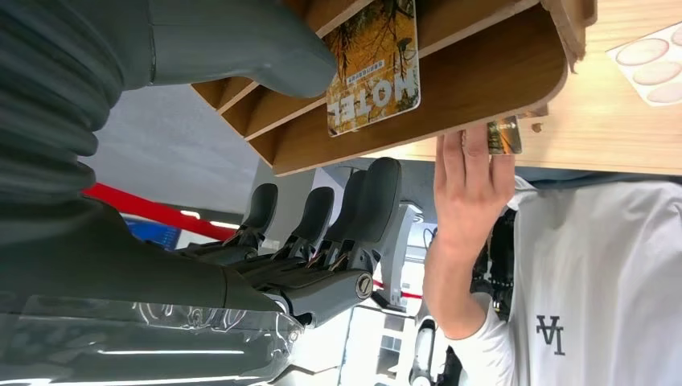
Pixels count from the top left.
the hotel card camera distance: 14.1 centimetres
depth of pixel <516, 30>: 12.8 centimetres
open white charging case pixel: Not in frame
